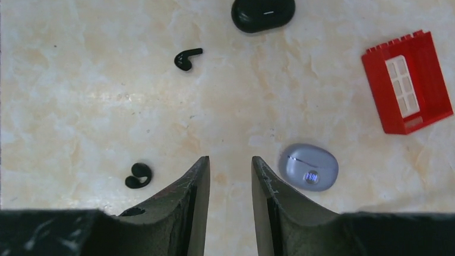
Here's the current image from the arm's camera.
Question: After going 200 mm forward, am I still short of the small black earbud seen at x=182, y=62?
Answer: Nope.

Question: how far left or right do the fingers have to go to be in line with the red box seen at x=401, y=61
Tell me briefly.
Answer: It's 199 mm to the right.

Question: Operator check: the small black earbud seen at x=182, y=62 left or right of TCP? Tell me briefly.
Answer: Left, no doubt.

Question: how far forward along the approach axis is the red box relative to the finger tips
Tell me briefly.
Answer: The red box is 175 mm ahead.

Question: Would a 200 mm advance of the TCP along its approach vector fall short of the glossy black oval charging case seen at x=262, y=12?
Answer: Nope.

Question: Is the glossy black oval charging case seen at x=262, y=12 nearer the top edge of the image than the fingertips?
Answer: Yep.

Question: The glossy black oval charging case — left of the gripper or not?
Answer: Nope.

